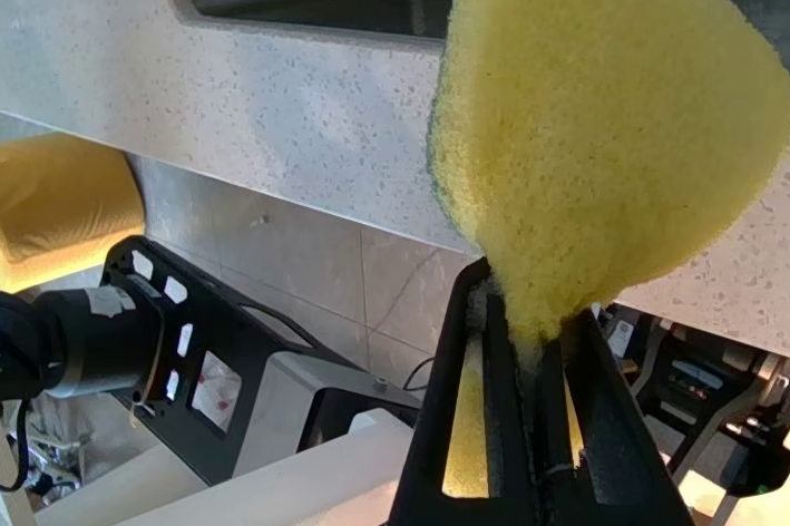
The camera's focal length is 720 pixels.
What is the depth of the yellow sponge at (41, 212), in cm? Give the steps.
Physical size ≈ 39.4 cm
Opposite edges: (20, 139), (61, 276)
Apparent size = √((61 − 20)² + (276 − 139)²) = 143 px
Depth = focal length × physical size ÷ apparent size = 720 × 39.4 ÷ 143 = 198.4 cm
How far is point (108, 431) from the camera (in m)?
3.247
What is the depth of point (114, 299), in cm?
57.6
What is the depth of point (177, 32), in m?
0.446
